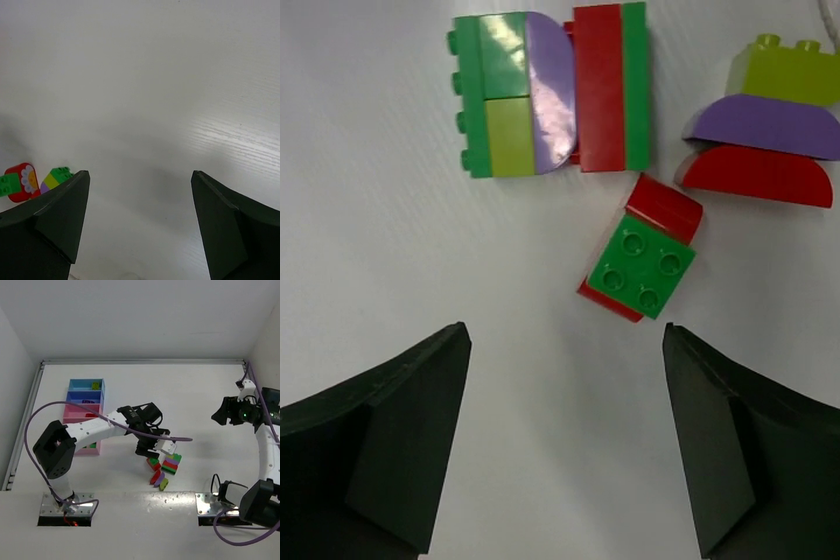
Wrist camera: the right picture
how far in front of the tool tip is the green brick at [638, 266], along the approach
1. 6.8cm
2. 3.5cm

2

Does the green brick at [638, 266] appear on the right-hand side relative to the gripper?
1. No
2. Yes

2

